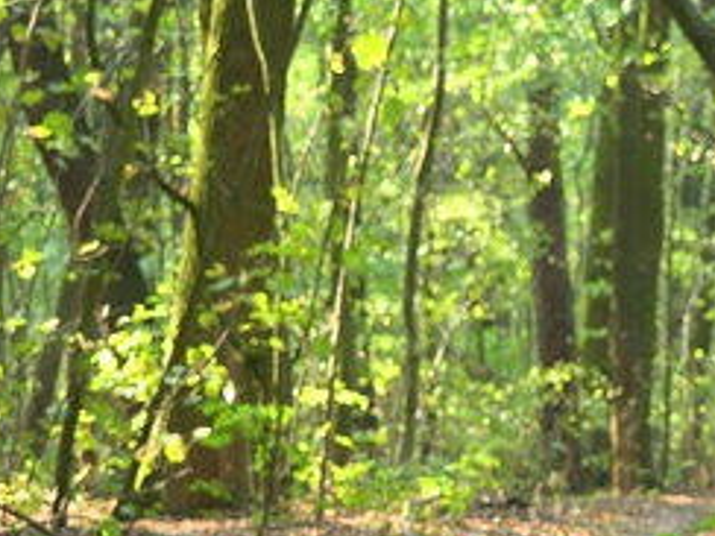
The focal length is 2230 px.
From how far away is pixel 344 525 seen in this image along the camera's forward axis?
13.9 m

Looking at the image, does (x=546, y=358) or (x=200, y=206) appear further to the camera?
(x=546, y=358)

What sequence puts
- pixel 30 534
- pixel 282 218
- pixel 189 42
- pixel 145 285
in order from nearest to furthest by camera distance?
1. pixel 30 534
2. pixel 282 218
3. pixel 145 285
4. pixel 189 42

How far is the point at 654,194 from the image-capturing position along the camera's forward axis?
982 inches

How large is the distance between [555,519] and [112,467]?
18.5 feet

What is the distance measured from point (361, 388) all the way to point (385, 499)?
6408 mm

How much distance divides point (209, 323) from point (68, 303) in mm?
6861

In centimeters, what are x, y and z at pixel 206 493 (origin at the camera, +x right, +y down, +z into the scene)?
(-92, 138, 1376)

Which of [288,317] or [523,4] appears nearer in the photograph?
[288,317]

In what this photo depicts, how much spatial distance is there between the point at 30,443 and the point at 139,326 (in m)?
1.14

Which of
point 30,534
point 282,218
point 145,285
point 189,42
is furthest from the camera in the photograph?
point 189,42

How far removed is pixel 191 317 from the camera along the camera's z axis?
12463mm

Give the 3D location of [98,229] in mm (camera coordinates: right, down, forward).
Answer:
(-1335, -197, 11740)

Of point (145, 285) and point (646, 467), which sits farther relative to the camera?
point (646, 467)

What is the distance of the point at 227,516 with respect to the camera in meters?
13.7

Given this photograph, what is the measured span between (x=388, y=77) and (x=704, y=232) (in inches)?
854

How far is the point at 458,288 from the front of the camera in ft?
97.4

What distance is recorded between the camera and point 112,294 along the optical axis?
57.9 ft

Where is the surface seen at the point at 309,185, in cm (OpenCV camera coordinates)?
(-60, -103, 2819)

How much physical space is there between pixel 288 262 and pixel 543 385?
10.5 metres

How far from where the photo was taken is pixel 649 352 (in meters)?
25.0

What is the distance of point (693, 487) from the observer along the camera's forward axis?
2635cm

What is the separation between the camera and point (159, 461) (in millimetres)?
13534
